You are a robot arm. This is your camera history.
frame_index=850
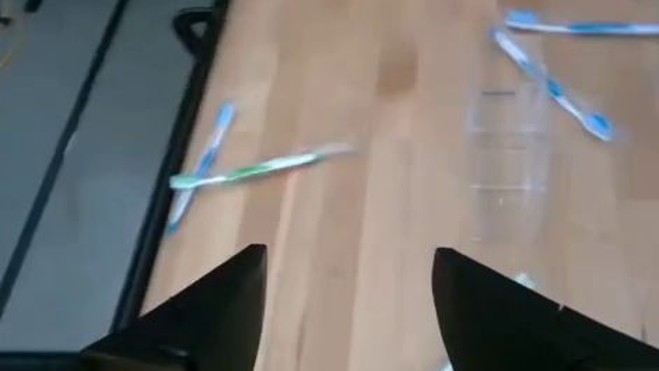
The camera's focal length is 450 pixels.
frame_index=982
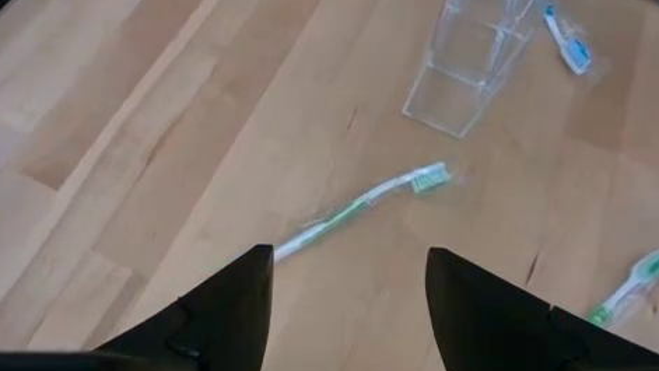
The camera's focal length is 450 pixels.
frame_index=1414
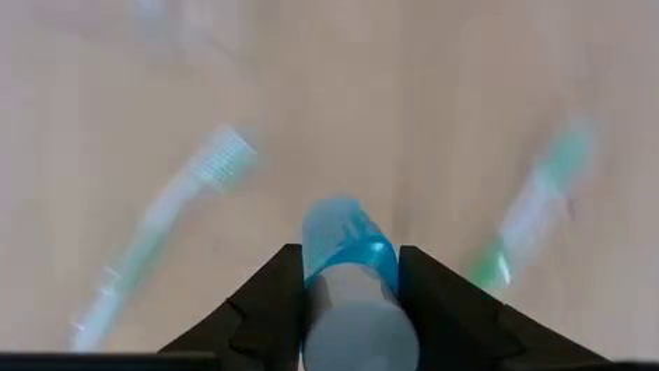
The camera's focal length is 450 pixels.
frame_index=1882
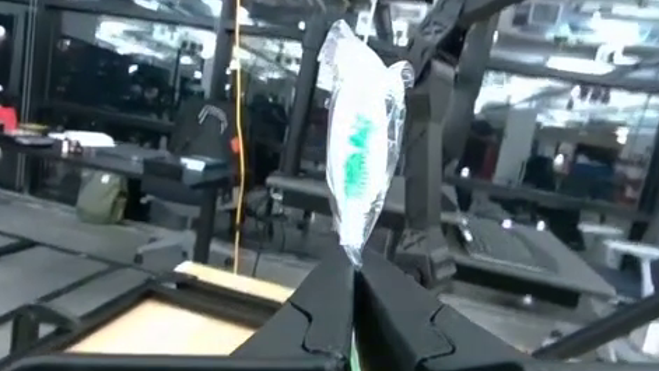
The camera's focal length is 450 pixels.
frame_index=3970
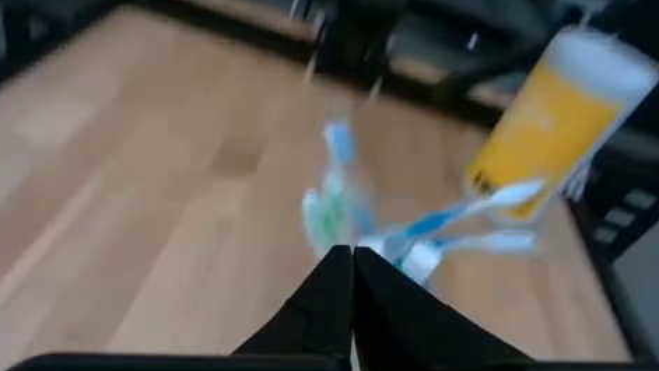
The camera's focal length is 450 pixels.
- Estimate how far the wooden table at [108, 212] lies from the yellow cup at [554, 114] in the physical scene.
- approx. 44.9 cm
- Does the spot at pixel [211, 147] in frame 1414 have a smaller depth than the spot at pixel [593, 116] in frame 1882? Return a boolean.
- true
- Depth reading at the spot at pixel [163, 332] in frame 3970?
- approx. 32.9 cm
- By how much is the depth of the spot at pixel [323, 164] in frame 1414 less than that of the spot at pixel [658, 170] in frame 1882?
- 299.4 cm
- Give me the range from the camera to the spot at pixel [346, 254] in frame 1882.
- approx. 10.0 cm
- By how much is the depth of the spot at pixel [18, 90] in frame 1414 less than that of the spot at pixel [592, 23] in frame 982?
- 20.1 cm
